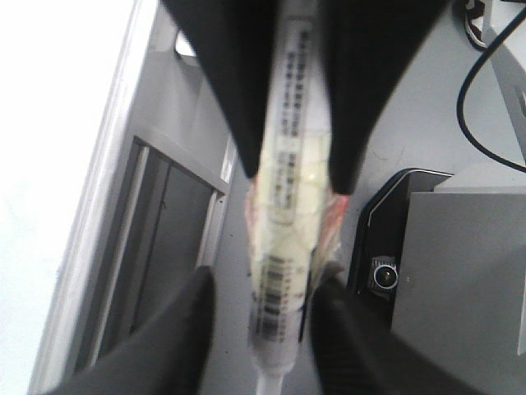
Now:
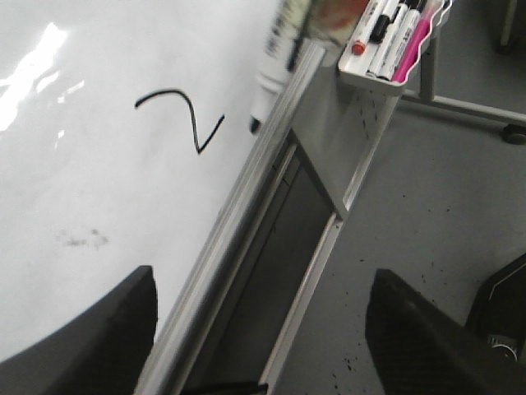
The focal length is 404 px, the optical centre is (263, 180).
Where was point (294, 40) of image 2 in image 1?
moved
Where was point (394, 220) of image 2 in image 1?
hidden
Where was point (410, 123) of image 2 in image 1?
hidden
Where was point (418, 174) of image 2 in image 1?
hidden
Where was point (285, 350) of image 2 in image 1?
hidden
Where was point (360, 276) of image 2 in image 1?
hidden
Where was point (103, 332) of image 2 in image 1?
on the gripper
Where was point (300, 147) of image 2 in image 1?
[153, 146]
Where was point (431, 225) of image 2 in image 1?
hidden
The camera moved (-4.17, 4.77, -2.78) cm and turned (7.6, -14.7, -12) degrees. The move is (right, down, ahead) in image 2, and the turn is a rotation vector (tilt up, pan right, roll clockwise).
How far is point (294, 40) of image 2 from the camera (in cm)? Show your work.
Same point in image 1: it moved, so can't triangulate
Estimated depth: about 15.0 cm
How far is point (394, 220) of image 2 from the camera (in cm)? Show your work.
Same point in image 1: hidden, so can't triangulate
Estimated depth: about 110.3 cm
